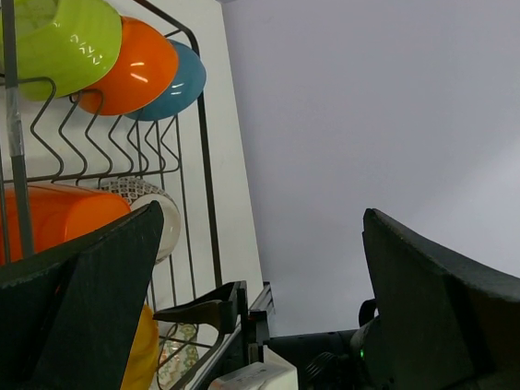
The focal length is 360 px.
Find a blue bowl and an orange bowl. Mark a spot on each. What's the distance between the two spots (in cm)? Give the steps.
Blue bowl: pixel (186, 86), depth ≈ 41.4 cm
Orange bowl: pixel (145, 67), depth ≈ 34.8 cm
Gap across the image ≈ 2.4 cm
Depth gap = 41.4 - 34.8 = 6.6 cm
Total distance = √(gap across the image² + depth gap²) = √(2.4² + 6.6²) = 7.0 cm
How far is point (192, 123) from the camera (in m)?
0.66
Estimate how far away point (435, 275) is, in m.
0.08
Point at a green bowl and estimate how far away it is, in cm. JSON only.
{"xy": [67, 29], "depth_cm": 28.2}
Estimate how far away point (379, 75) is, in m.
0.79
